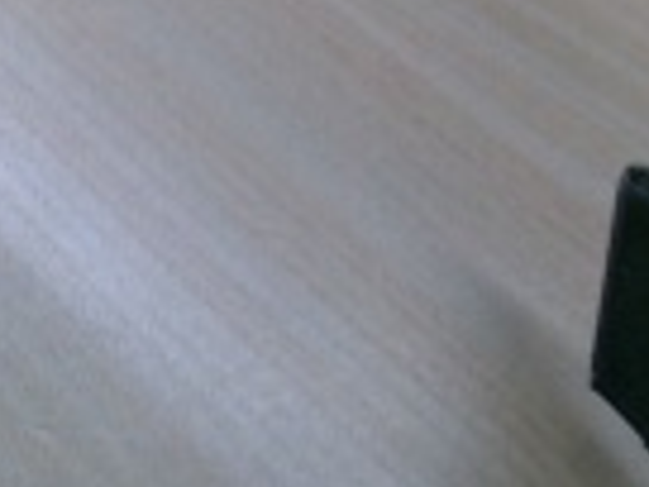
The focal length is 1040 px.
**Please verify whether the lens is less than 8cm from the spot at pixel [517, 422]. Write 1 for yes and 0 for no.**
0

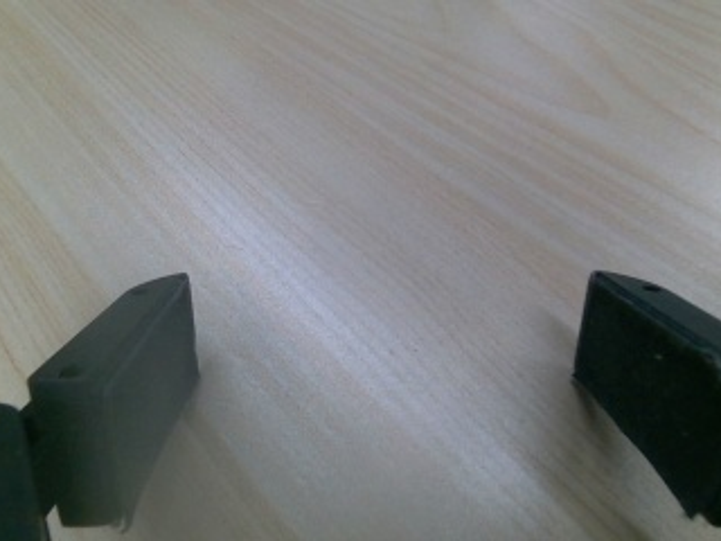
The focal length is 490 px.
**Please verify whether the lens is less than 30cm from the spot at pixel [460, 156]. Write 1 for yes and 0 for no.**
1

